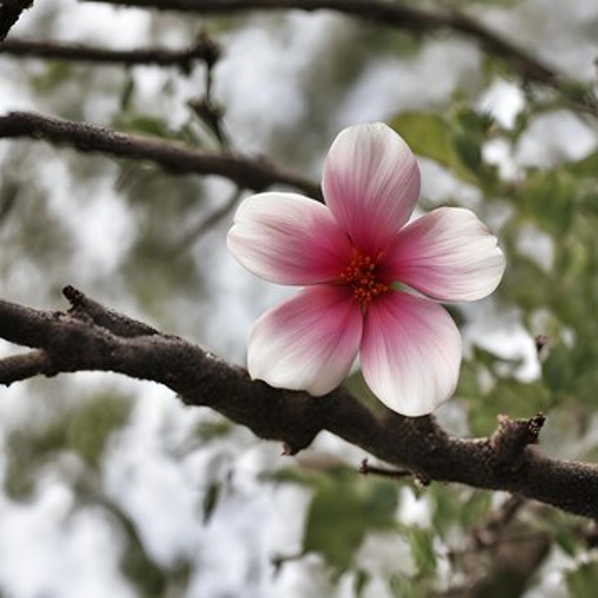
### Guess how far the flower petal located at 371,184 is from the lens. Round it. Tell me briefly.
Depth: 42 centimetres.

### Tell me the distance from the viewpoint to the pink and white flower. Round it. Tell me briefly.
Somewhere near 43 centimetres.

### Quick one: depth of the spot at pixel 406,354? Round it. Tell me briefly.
Looks like 42 centimetres.

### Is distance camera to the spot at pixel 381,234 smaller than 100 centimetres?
yes

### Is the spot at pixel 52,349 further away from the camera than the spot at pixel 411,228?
no

